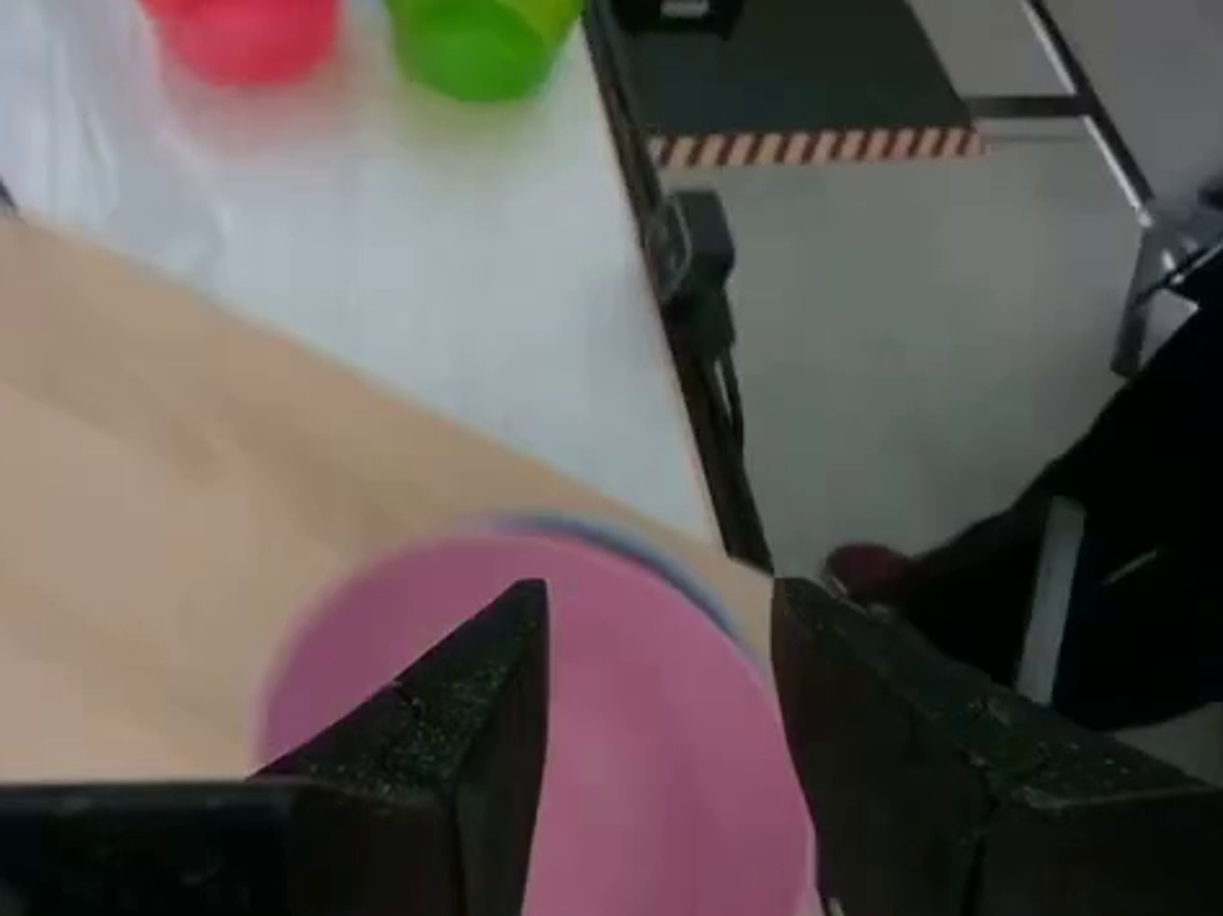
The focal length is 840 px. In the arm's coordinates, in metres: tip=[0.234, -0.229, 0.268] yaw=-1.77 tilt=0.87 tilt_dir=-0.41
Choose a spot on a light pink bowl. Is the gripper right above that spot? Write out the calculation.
Light pink bowl: at (672, 842)
Where the gripper would land: (467, 810)
Error right in the picture ≈ 0.052 m
Error up in the picture ≈ -0.015 m
Picture right, in the arm's axes = (cos(yaw), sin(yaw)) = (cos(-1.77), sin(-1.77)) = (-0.198, -0.980)
Picture up, in the arm's axes = (-sin(yaw), cos(yaw)) = (0.980, -0.198)
Move = error right · picture right + error up · picture up = 0.052 · (-0.198, -0.980) + (-0.015) · (0.980, -0.198) = (-0.025, -0.048) m
Goal = tip + move = (0.234, -0.229) + (-0.025, -0.048) = (0.209, -0.277) m
Length of the move = √((-0.025)² + (-0.048)²) = 0.054 m
Lined up (within 0.02 m)? 0.054 ≥ 0.02, so no
